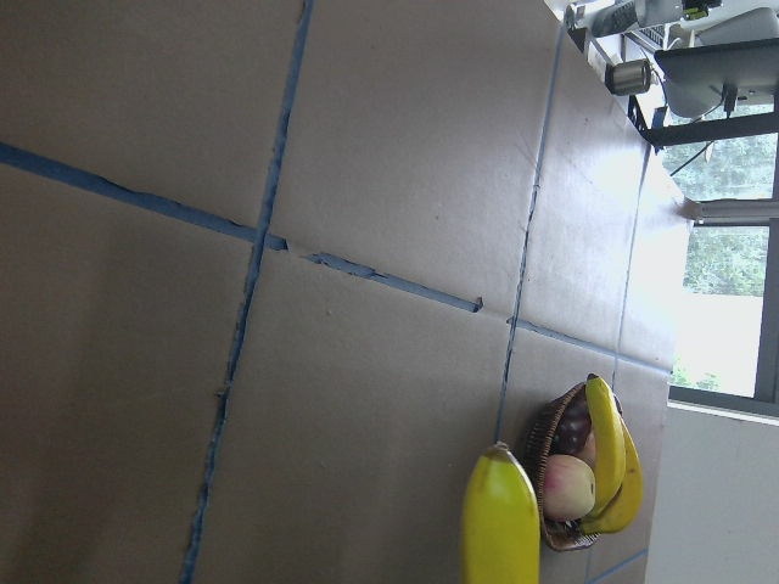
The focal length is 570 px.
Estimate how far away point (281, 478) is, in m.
0.426
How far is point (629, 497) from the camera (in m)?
0.775
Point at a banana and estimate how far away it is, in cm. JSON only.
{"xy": [606, 420], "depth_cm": 73.1}
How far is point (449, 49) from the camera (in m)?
0.554
